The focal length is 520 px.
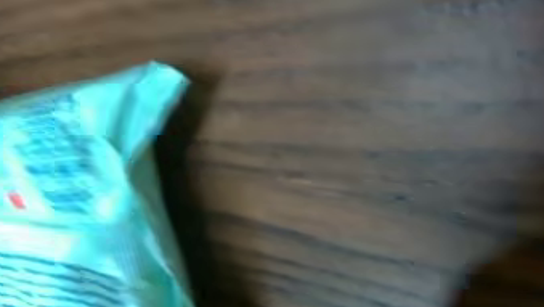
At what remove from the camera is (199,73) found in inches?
4.51

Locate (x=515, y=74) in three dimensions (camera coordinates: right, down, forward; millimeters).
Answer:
(38, -12, 89)

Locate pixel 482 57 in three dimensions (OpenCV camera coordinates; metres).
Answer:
(0.034, -0.016, 0.090)

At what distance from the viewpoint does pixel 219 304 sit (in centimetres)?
12.9

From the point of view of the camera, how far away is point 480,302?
10.0 cm

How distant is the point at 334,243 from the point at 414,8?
0.158 feet

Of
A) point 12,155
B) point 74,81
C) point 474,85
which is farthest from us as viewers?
point 74,81

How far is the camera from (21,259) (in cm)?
12.4

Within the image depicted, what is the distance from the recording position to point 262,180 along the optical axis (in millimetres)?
114

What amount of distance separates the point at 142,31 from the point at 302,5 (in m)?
0.040

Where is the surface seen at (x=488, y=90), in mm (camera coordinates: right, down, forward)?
(35, -10, 91)

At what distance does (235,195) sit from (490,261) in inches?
2.07

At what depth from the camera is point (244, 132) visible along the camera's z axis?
0.372 feet

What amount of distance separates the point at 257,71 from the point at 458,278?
0.055 m

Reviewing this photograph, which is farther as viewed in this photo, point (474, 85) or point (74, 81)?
point (74, 81)

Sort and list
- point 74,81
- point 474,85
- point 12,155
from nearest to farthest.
point 474,85, point 12,155, point 74,81

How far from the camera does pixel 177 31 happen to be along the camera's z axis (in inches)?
4.51

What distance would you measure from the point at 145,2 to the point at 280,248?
2.49 inches

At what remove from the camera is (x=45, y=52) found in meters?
0.135

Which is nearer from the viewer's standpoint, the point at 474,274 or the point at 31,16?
the point at 474,274

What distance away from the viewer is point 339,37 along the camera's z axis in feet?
0.326
